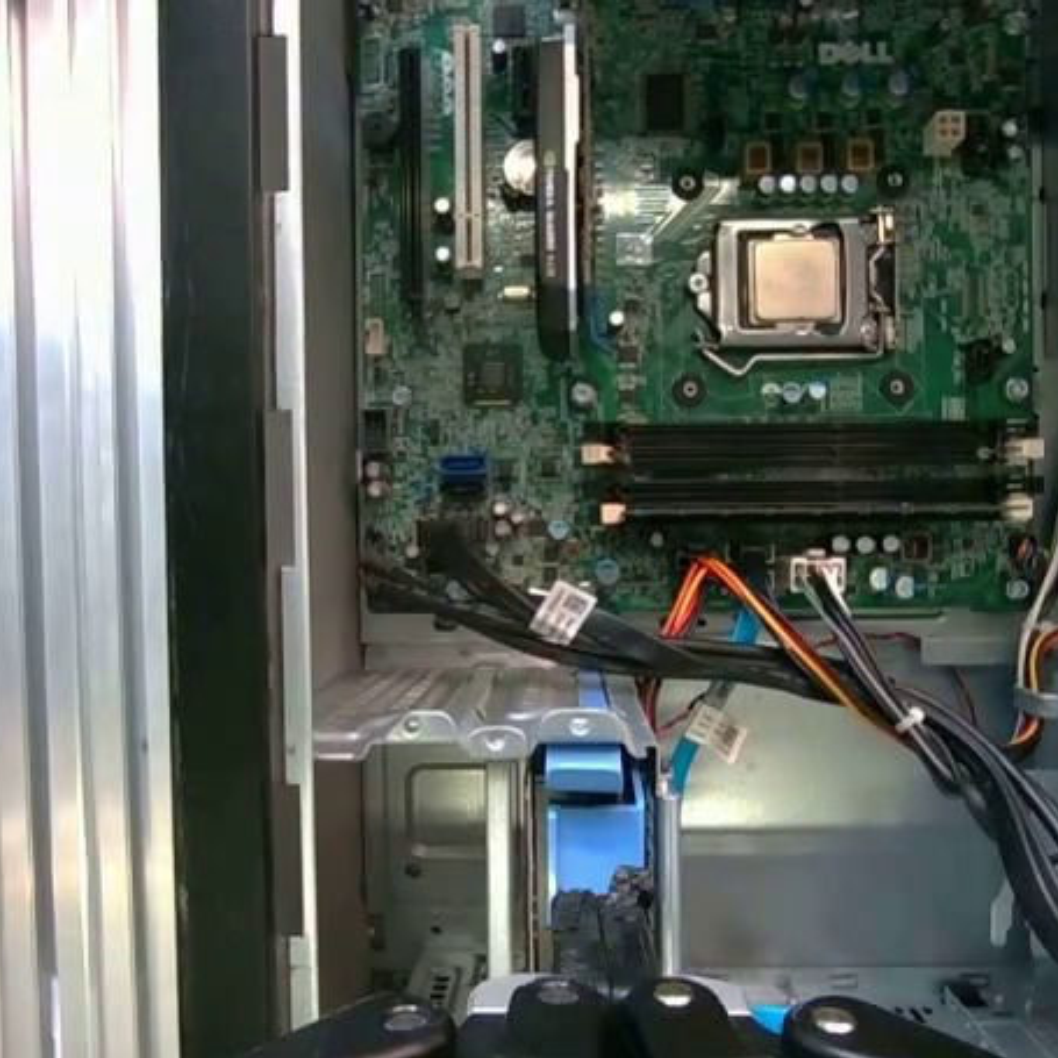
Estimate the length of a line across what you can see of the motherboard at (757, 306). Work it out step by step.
True span: about 24.4 cm
Edges: (361, 306), (1033, 306)
Span in the image = 1033 - 361 = 672 px
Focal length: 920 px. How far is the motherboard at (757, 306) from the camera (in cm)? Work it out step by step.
Depth = focal length * true span / span in the image = 920 * 24.4 / 672 = 33.4 cm
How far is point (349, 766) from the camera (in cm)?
32.9
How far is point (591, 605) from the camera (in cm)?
26.0
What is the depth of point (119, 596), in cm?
35.9
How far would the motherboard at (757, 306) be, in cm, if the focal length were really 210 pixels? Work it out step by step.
Depth = focal length * true span / span in the image = 210 * 24.4 / 672 = 7.6 cm
